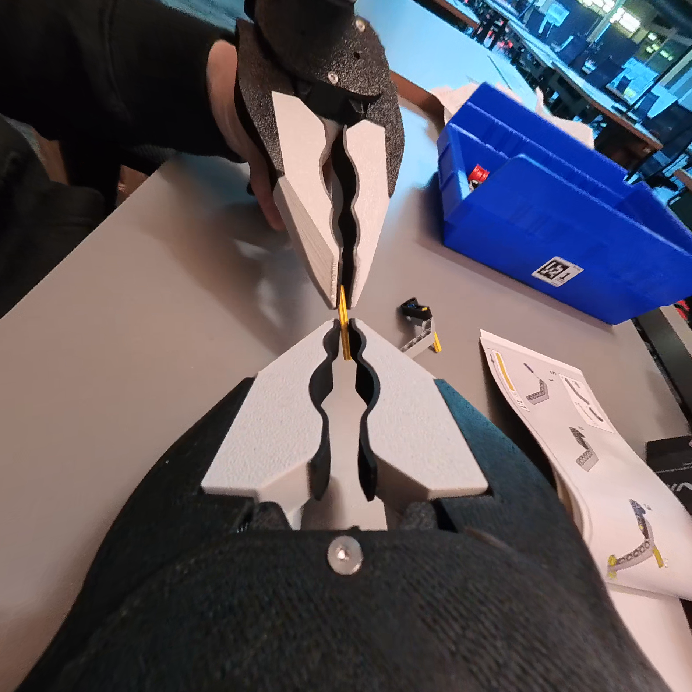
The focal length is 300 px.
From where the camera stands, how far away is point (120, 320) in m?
0.16

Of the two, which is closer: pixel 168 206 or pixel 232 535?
pixel 232 535

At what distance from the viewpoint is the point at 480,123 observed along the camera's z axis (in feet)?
1.29

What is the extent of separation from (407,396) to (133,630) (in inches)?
2.82

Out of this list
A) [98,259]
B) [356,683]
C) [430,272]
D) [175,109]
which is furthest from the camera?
[430,272]

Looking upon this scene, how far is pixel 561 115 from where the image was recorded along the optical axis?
286.3cm

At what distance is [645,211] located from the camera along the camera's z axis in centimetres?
40.4

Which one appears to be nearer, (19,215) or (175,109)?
(19,215)

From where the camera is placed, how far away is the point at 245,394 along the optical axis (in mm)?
88

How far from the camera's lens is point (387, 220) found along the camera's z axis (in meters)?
0.31

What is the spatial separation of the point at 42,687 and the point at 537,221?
37.0cm

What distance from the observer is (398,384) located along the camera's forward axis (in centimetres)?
9.2

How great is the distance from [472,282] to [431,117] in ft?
1.44

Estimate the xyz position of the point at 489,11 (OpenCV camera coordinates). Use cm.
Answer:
(187.3, -436.4, 393.4)

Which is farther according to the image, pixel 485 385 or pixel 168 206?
pixel 485 385

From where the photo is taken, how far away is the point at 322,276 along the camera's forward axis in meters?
0.15

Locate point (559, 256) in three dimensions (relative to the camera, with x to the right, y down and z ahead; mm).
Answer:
(225, -94, 314)

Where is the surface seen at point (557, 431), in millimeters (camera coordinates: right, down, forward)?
(151, 61, 212)

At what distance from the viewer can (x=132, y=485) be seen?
125mm

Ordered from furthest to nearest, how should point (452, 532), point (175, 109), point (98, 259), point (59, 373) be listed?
point (175, 109) > point (98, 259) > point (59, 373) > point (452, 532)

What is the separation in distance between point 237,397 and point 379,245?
9.25 inches

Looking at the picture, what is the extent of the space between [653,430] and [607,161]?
0.36 metres

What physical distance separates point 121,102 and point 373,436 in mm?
277
